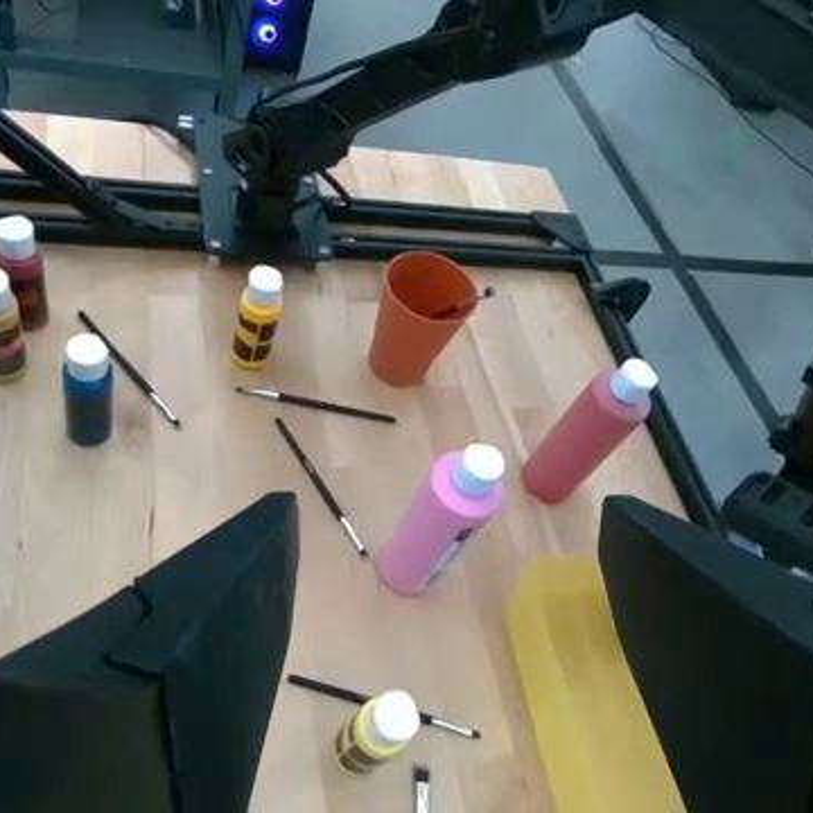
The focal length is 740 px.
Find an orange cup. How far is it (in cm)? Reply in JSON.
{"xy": [425, 281], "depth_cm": 65.1}
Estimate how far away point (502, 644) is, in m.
0.562
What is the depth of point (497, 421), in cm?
69.3
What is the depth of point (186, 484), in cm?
56.7
